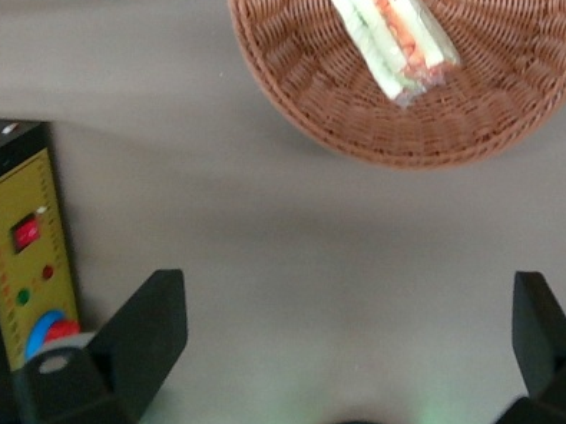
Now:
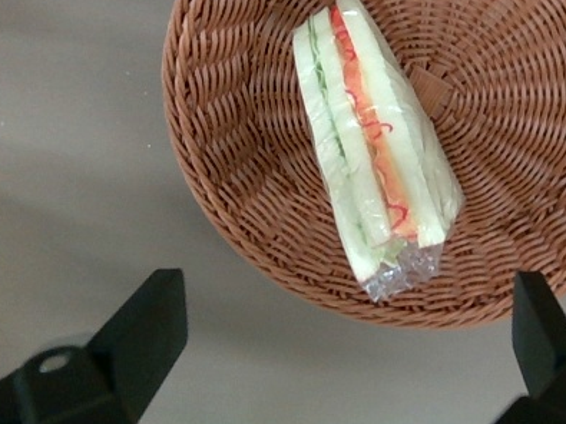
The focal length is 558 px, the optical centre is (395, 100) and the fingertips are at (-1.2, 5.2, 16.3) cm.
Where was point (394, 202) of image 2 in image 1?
[405, 43]
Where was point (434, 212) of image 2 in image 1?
[435, 44]
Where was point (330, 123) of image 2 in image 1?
[352, 7]
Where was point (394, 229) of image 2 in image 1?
[409, 58]
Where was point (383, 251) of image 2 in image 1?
[403, 75]
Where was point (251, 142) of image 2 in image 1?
[297, 51]
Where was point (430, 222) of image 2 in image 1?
[433, 49]
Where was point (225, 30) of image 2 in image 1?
out of view
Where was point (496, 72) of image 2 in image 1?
out of view
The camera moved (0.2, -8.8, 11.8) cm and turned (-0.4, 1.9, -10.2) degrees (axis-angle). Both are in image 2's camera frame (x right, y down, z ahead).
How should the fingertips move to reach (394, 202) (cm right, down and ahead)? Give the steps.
Same point in image 1: (405, 43)
Lens distortion: small
With the camera's turn undone = (405, 43) rotated by (0.4, -1.9, 10.2) degrees = (397, 40)
Disparity in y = 40 − 202 = -162 px
Pixels from centre = 40 − 100 = -60 px
Depth = (focal length × move down − pixels from centre × move ahead) / disparity = (558 × (-8.8) − (-60) × 11.8) / (-162) = (-4910.4 − (-708)) / (-162) = -4202.4 / (-162) = 25.9 cm
Right of the camera = (x − centre x) × depth / focal length = (394 − 395) × 25.9 / 558 = 0.0 cm
Down from the camera = (y − centre y) × depth / focal length = (202 − 100) × 25.9 / 558 = 4.7 cm
Offset = (right, down, depth) − fingertips = (0.0, 4.7, 25.9) − (-1.2, 5.2, 16.3) = (1.2, -0.5, 9.6) cm
Between the fingers? no
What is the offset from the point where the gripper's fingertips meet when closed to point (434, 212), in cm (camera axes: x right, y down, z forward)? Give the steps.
Same point in image 1: (435, 44)
Lens distortion: small
With the camera's turn undone = (435, 44) rotated by (0.4, -1.9, 10.2) degrees = (426, 47)
Disparity in y = 47 − 212 = -165 px
Pixels from centre = 47 − 100 = -53 px
Depth = (focal length × move down − pixels from centre × move ahead) / disparity = (558 × (-8.8) − (-53) × 11.8) / (-165) = (-4910.4 − (-625.4)) / (-165) = -4285 / (-165) = 26.0 cm
Right of the camera = (x − centre x) × depth / focal length = (434 − 395) × 26.0 / 558 = 1.8 cm
Down from the camera = (y − centre y) × depth / focal length = (212 − 100) × 26.0 / 558 = 5.2 cm
Offset = (right, down, depth) − fingertips = (1.8, 5.2, 26.0) − (-1.2, 5.2, 16.3) = (3.0, 0.0, 9.7) cm
Between the fingers? no
